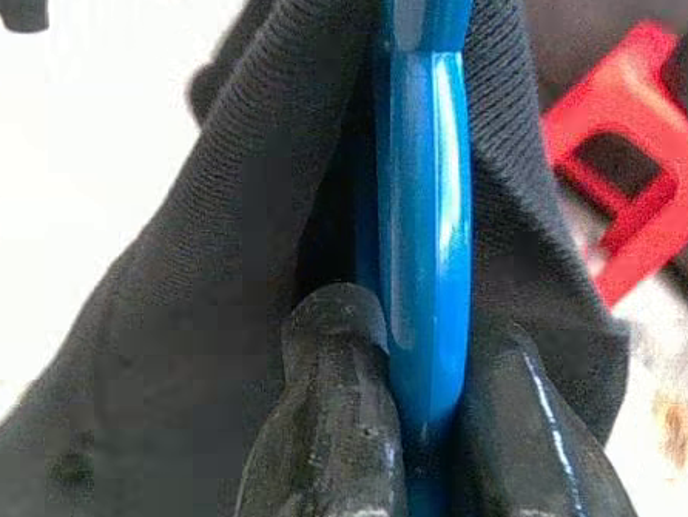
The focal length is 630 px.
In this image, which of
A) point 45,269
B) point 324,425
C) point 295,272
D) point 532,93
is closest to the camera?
point 324,425

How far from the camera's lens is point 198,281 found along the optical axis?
123 millimetres

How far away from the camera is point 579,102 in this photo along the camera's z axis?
94.5 cm

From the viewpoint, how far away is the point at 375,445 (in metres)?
0.06

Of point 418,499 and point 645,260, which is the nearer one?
point 418,499

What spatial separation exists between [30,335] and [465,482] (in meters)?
0.86

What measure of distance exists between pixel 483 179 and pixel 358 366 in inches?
1.50

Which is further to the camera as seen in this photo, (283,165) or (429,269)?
(283,165)

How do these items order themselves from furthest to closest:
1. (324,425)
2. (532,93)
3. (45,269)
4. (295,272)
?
(45,269), (295,272), (532,93), (324,425)

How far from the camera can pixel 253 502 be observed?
6.2 cm

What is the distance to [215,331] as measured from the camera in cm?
13.1

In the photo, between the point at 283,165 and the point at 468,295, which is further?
the point at 283,165

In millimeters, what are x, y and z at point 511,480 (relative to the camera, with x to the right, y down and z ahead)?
(16, 21, 59)

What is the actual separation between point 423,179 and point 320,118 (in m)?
0.04

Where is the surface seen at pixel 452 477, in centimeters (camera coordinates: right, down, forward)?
(1.2, 2.4, 6.9)

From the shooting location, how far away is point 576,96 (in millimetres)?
973

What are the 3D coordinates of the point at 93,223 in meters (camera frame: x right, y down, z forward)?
(-0.373, -0.053, 0.925)

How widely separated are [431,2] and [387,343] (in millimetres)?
37

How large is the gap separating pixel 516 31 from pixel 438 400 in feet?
0.19

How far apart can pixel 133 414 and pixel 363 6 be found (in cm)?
12.3

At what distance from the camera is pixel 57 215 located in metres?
0.91

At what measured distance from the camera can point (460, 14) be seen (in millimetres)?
65

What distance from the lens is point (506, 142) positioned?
93 millimetres
